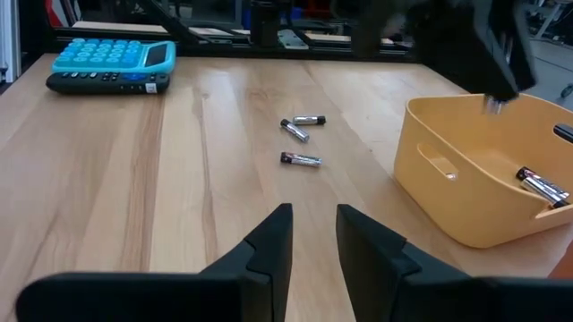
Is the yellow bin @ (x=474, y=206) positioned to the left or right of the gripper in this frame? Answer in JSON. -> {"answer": "right"}
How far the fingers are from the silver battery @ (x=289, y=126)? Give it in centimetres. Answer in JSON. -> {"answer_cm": 25.4}
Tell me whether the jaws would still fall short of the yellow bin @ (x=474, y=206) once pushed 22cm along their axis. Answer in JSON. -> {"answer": false}
